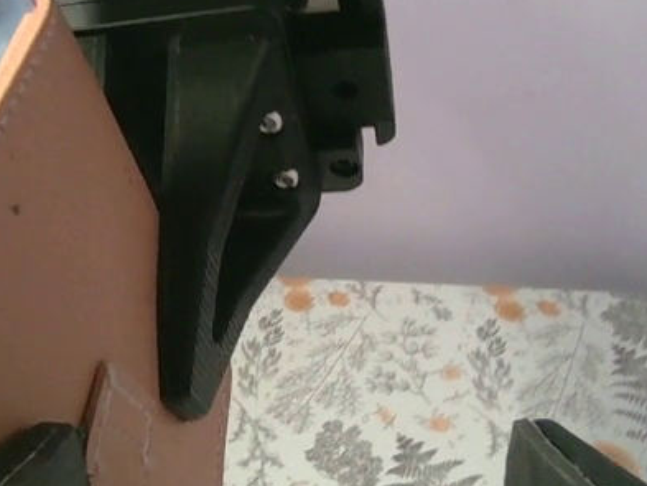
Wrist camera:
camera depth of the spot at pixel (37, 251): 0.09 meters.
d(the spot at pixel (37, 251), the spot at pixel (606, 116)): 0.64 meters.
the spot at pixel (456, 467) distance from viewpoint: 0.56 meters.
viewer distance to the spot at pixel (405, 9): 0.59 meters.
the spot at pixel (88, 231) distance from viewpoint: 0.10 meters.
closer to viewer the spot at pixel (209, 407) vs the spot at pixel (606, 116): The spot at pixel (209, 407).
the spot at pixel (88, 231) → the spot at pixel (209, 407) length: 0.05 meters.
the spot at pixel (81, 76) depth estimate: 0.10 meters.
